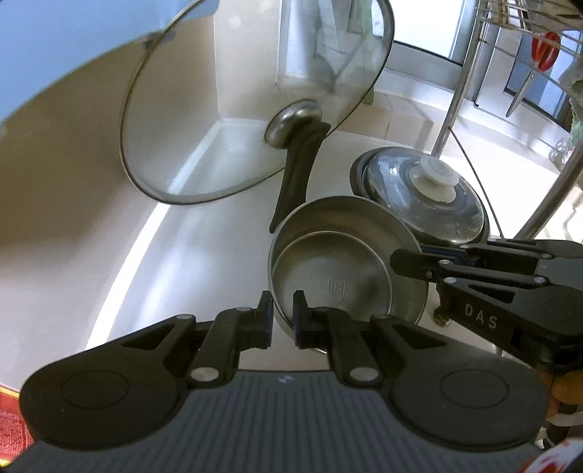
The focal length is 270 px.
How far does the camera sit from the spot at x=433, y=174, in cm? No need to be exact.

Roughly 27 cm.

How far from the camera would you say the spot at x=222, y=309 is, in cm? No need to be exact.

Roughly 29 cm.

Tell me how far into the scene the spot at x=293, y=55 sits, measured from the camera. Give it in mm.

Roughly 374 mm.

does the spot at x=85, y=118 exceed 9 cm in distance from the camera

Yep.

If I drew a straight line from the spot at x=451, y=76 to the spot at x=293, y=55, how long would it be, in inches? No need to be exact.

Roughly 13 in.

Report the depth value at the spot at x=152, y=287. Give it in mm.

Roughly 285 mm.

